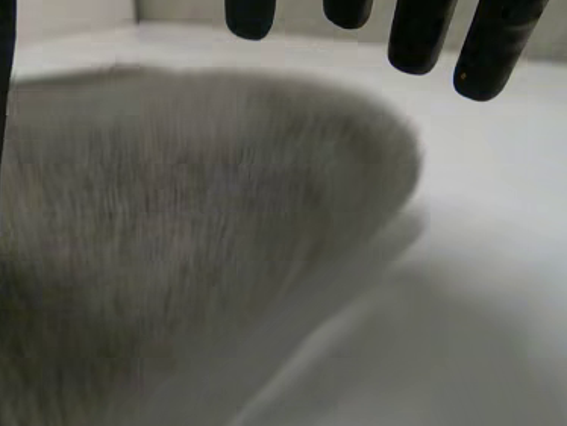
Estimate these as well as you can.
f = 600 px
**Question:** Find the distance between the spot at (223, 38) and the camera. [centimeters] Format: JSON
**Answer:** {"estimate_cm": 76.8}

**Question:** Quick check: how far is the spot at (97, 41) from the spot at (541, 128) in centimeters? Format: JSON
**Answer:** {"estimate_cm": 55.0}

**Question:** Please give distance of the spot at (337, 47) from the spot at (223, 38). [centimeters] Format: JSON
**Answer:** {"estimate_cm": 15.7}

